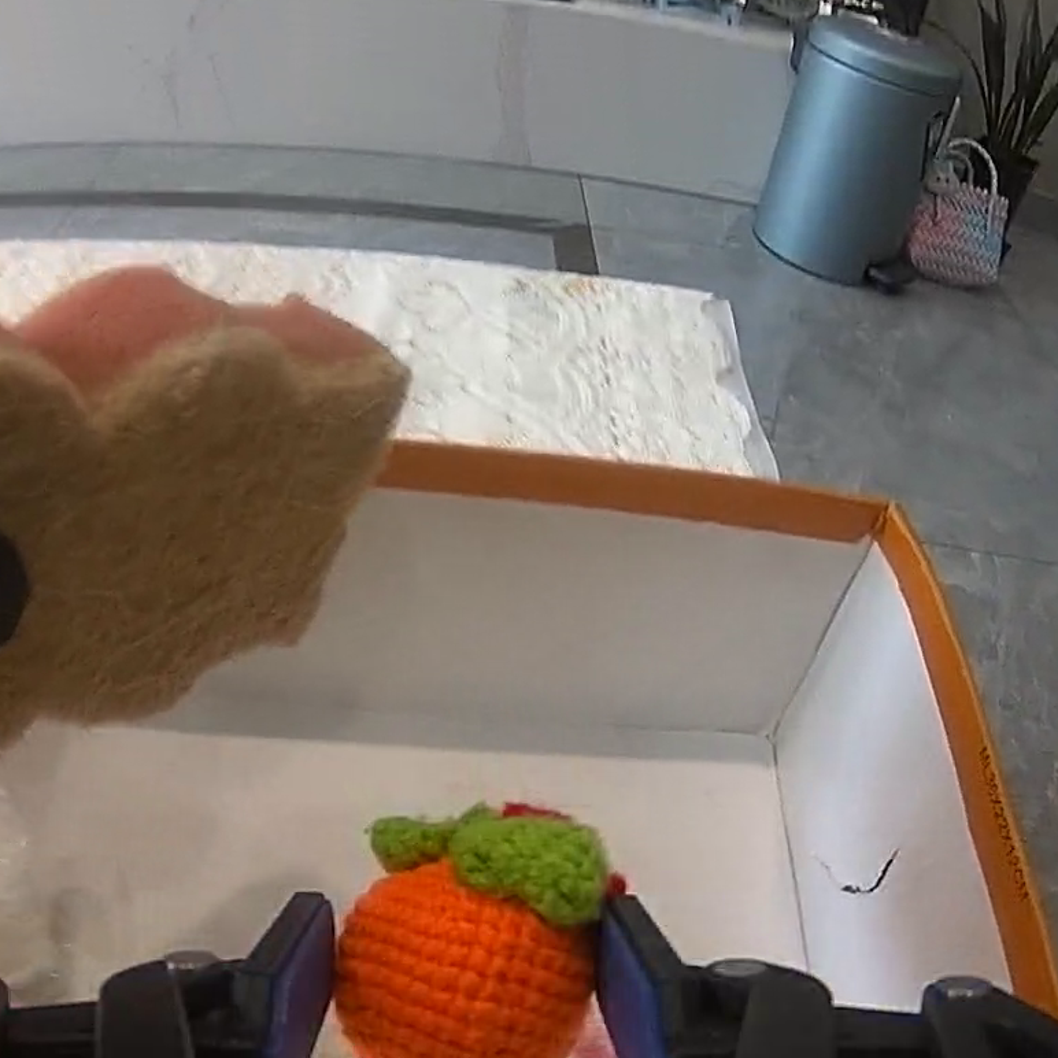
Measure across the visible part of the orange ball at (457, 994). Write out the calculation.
Actual span: about 3.2 cm
Endpoints: (341, 934), (568, 1053)
Span in the image = sqrt((568 - 341)^2 + (1053 - 934)^2) = 256 px
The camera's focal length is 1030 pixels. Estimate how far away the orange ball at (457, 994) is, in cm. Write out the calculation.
Distance = focal length * actual span / span in the image = 1030 * 3.2 / 256 = 12.9 cm
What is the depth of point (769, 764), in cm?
33.6
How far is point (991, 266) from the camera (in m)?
1.51
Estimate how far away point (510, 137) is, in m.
1.53
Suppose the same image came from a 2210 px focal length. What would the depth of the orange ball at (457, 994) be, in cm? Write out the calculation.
Distance = focal length * actual span / span in the image = 2210 * 3.2 / 256 = 27.6 cm
